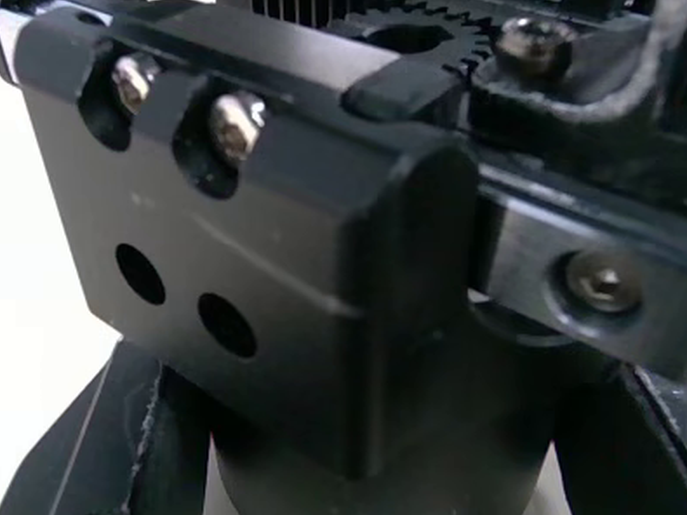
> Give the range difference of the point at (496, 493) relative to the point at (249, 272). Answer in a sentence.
The depth of the point at (496, 493) exceeds that of the point at (249, 272) by 0.026 m.
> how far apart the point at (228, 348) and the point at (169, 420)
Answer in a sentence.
The vector from the point at (228, 348) to the point at (169, 420) has a length of 0.017 m.
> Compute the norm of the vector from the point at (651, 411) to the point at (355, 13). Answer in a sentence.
Taking depth into account, the point at (651, 411) and the point at (355, 13) are 0.049 m apart.
